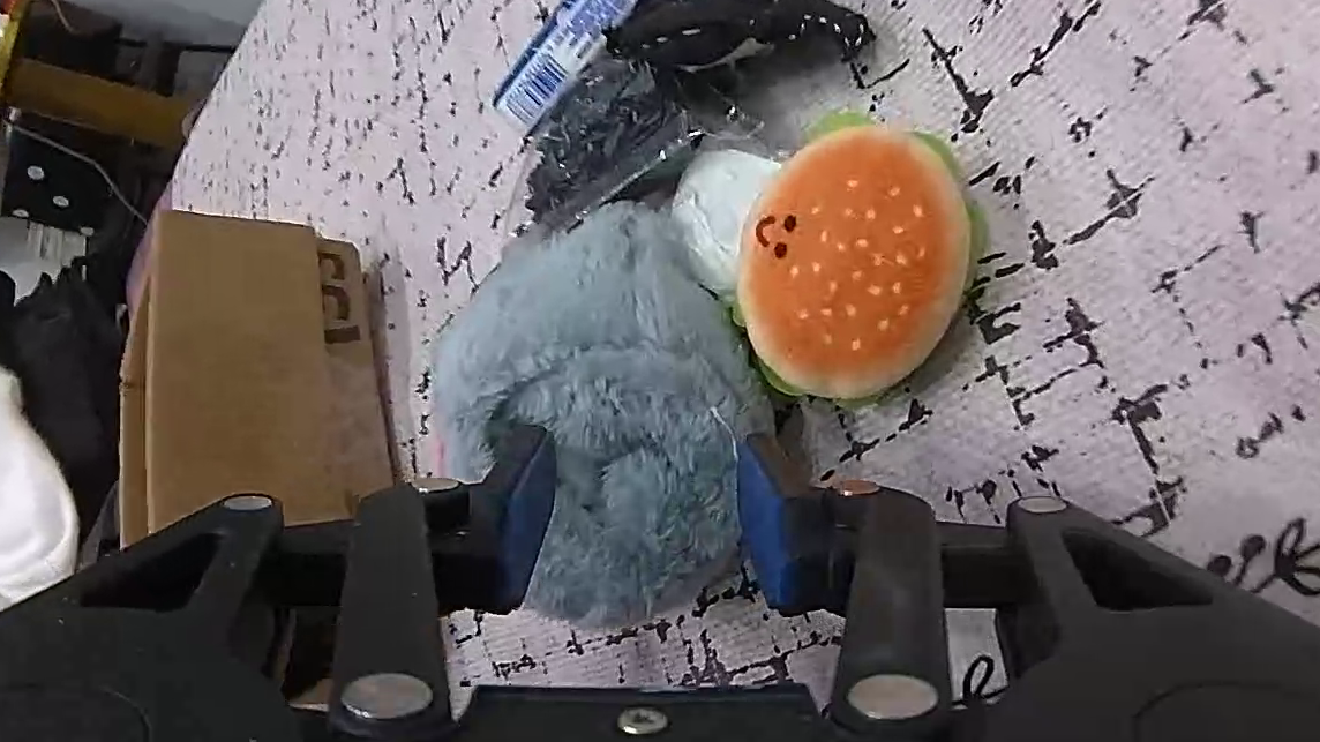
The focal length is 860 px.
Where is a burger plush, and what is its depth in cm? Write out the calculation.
Location: (849, 267)
Edges: (856, 126), (856, 399)
Size in pixels = 399 - 126 = 273 px
True size ≈ 5.7 cm
Distance = focal length * true size / size in pixels = 860 * 5.7 / 273 = 18.0 cm
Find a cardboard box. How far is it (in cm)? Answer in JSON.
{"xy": [238, 359], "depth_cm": 30.3}
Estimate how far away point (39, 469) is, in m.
0.763
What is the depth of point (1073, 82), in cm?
17.2
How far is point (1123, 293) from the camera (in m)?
0.157
